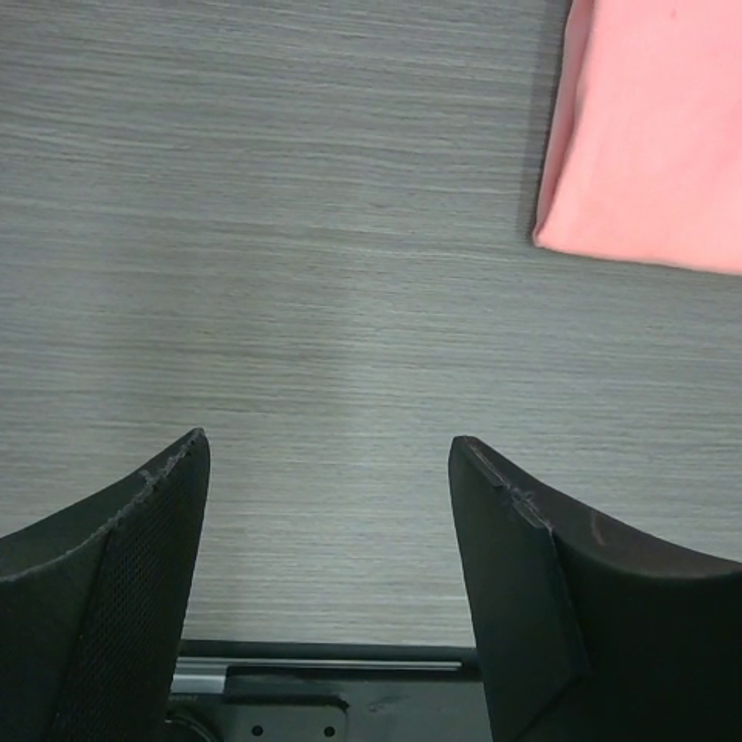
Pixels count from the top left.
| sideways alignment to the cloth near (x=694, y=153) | 20.3 cm to the right |
